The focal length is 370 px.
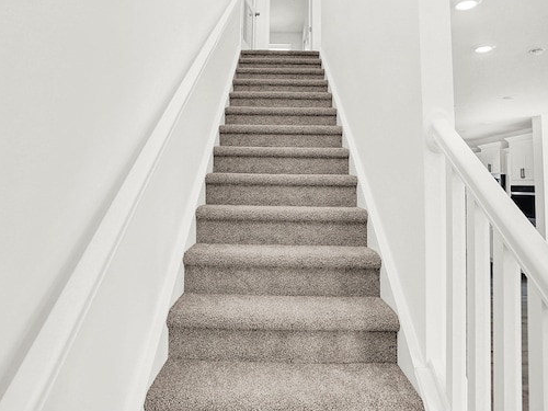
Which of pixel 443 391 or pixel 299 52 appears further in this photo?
pixel 299 52

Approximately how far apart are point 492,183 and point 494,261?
7.2 inches

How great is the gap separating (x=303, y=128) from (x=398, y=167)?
1.11m

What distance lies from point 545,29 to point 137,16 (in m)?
3.19

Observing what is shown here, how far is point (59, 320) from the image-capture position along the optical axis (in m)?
0.60

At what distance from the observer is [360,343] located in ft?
4.36

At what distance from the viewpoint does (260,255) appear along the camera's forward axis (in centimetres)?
156

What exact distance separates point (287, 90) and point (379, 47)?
1.66m

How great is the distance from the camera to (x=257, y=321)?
132cm

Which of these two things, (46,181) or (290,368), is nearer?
(46,181)

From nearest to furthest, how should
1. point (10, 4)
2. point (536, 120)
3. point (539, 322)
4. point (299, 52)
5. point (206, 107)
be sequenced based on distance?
1. point (10, 4)
2. point (539, 322)
3. point (206, 107)
4. point (299, 52)
5. point (536, 120)

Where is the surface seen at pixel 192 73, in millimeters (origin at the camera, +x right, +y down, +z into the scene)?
(-290, -468, 1319)

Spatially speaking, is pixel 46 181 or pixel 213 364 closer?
pixel 46 181

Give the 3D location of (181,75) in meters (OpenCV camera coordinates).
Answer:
(-0.36, -0.50, 1.43)

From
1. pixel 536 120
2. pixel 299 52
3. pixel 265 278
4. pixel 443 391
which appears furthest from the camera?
pixel 536 120

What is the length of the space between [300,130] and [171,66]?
1236mm

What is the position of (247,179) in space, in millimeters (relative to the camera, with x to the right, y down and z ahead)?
(-145, -144, 2026)

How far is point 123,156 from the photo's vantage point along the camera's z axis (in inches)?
37.6

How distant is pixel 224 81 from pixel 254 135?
59cm

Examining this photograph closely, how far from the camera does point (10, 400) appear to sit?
1.64 ft

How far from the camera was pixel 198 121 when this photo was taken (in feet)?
6.10

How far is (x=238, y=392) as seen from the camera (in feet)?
3.67

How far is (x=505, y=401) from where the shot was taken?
0.81 meters
